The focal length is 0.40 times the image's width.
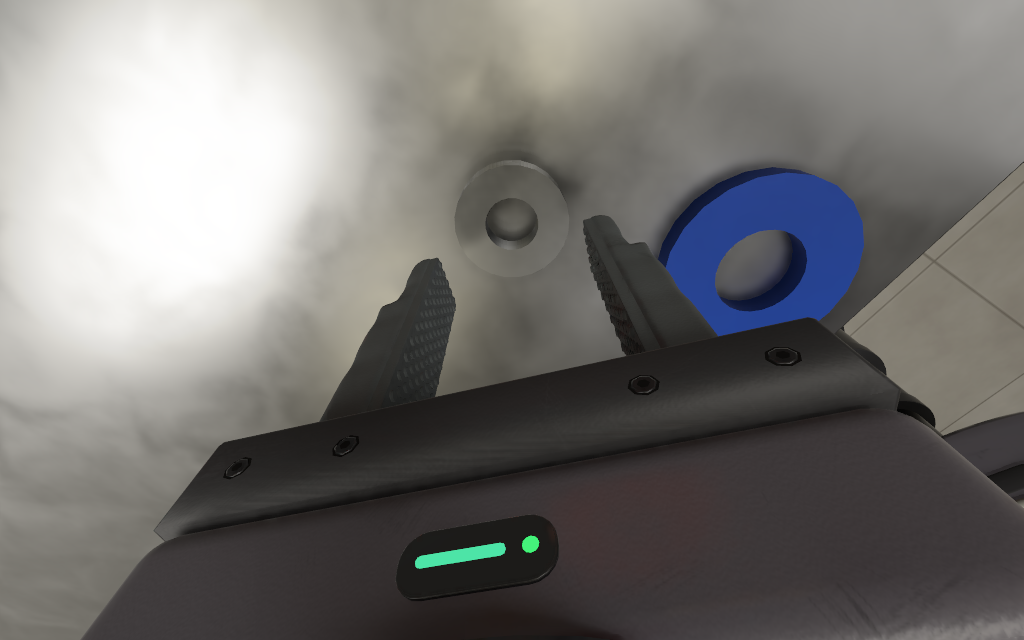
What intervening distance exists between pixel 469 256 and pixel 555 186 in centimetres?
5.4

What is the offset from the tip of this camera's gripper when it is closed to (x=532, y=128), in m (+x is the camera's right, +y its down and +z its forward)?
(0.008, -0.066, 0.020)

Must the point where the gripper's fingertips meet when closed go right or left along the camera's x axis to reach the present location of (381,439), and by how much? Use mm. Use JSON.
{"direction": "left", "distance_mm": 24}

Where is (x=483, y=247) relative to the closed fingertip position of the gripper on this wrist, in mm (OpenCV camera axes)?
(-16, -13, 35)

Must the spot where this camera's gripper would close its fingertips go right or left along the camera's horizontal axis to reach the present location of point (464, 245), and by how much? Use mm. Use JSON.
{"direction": "left", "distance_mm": 26}

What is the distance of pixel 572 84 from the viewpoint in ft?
0.639

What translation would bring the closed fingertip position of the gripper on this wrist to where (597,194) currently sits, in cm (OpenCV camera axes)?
(4.1, -4.0, 3.5)

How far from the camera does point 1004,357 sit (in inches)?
53.65

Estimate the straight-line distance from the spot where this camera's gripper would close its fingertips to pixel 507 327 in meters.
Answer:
0.078

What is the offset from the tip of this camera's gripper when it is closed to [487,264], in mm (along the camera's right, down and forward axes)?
(-14, -5, 39)

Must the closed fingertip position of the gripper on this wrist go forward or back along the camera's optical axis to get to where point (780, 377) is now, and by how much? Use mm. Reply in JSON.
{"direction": "back", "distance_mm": 122}

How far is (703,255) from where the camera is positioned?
22.1cm

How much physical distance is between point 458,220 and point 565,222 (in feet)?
0.171

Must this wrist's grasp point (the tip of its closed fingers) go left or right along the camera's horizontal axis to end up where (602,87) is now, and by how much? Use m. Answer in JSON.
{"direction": "right", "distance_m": 0.039}

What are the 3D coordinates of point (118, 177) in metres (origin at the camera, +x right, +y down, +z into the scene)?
(-0.193, -0.070, 0.214)

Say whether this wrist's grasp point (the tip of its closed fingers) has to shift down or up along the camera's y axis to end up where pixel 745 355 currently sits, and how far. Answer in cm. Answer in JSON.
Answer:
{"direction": "down", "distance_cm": 2.9}

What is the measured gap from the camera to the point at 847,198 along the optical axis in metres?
0.207

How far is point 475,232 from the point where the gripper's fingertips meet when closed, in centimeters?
4.2

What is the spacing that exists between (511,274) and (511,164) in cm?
5.4

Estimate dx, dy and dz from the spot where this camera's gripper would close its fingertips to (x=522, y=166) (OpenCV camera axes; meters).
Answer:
(0.003, -0.047, 0.015)
